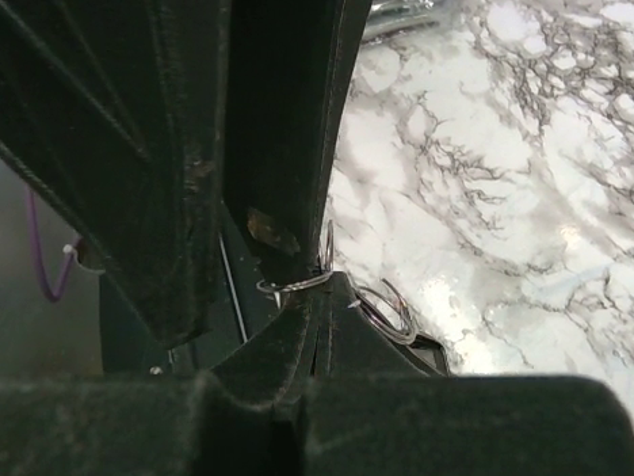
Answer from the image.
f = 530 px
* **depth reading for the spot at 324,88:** 11.6cm
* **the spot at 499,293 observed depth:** 40.8cm
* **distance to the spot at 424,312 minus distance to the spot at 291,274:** 28.7cm
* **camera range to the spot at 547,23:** 57.0cm
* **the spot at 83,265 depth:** 56.1cm
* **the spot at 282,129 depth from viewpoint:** 12.3cm
